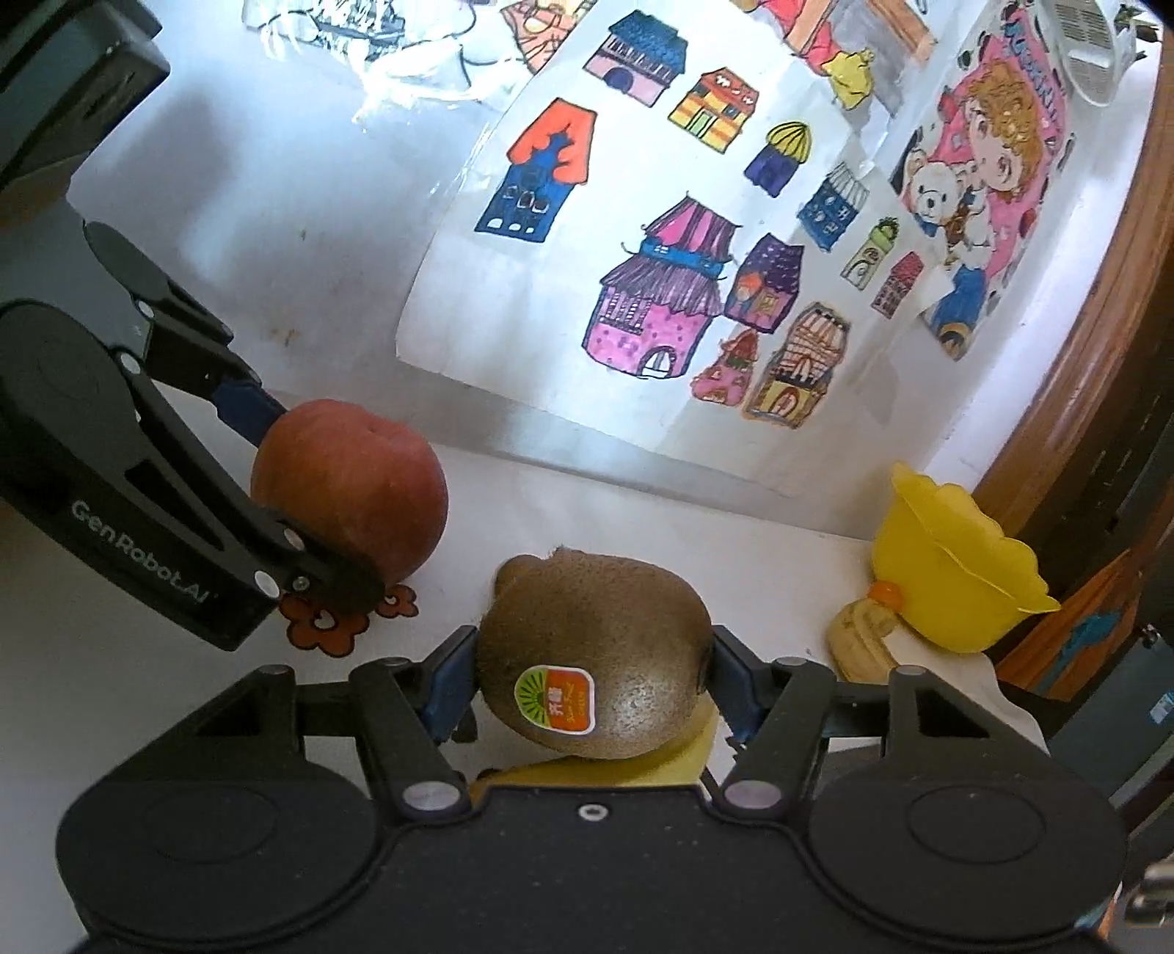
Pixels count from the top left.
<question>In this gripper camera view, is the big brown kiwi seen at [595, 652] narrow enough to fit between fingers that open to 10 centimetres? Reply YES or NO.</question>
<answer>YES</answer>
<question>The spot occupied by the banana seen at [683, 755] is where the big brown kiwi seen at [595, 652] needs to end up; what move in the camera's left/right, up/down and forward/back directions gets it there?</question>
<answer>Right by 2.3 centimetres / down by 3.2 centimetres / forward by 1.4 centimetres</answer>
